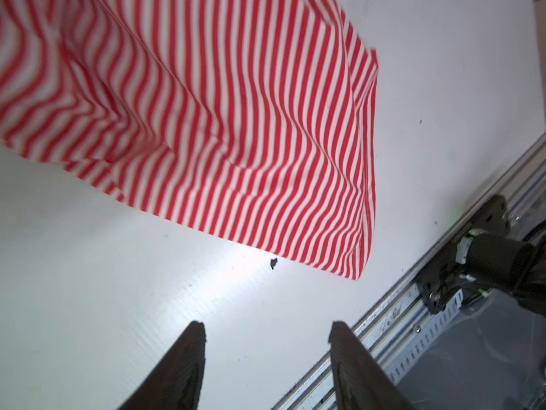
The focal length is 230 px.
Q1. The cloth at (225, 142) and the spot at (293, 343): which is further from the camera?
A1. The spot at (293, 343).

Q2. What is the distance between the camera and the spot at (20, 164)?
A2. I'd estimate 15.4 centimeters.

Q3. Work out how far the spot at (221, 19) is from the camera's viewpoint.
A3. Looks like 18.4 centimeters.

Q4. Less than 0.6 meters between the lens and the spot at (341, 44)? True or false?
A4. true

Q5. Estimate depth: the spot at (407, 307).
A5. The spot at (407, 307) sits about 32.1 centimeters away.

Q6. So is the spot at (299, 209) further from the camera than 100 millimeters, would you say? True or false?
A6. true

